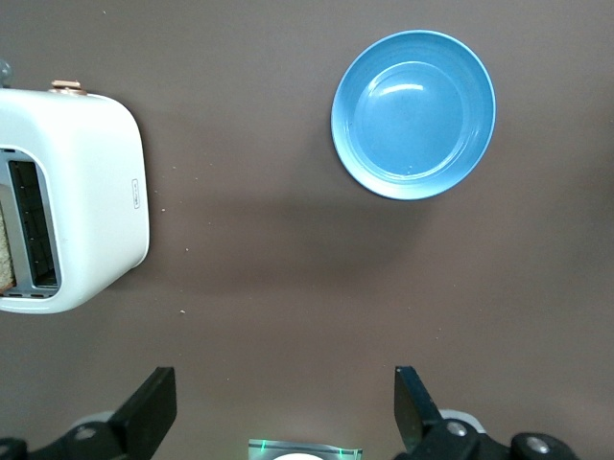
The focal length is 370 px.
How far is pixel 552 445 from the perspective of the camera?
0.093 m

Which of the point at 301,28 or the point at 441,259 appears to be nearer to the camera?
the point at 301,28

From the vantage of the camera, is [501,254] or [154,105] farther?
[501,254]

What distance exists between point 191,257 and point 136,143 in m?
0.171

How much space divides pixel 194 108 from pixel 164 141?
0.195 feet

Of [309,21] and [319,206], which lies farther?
[319,206]

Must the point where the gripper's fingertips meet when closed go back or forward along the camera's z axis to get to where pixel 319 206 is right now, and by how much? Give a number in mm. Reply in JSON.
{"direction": "forward", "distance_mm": 347}

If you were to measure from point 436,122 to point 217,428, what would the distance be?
0.593 metres

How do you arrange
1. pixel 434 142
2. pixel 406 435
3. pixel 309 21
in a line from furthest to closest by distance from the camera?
1. pixel 434 142
2. pixel 309 21
3. pixel 406 435

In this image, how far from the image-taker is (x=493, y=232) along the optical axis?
0.517 metres

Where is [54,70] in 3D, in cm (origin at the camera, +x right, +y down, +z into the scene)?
(-32.4, -20.7, 46.6)

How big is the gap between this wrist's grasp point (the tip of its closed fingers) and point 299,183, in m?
0.362

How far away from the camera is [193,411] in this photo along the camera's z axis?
0.620 metres

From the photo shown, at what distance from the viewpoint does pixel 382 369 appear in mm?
587

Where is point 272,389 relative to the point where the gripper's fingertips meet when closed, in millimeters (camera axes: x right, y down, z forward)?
(-51, 191, 439)

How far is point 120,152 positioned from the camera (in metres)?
0.427

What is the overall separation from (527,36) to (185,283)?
1.817 ft

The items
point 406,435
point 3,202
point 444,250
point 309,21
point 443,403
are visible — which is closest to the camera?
point 406,435

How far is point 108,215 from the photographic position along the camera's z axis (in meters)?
0.408

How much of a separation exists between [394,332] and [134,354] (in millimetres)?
411

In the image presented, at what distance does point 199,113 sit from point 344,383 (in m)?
0.460

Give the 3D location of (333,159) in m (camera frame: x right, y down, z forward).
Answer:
(0.030, -0.098, 0.492)

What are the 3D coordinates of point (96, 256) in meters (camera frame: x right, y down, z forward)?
(-0.226, 0.024, 0.390)

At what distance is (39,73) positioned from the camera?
1.532 ft

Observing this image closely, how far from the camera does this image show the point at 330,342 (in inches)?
22.62

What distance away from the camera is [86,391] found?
612 millimetres

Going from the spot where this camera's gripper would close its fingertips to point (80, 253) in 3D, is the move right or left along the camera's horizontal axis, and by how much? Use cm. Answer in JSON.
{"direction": "left", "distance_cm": 22.0}
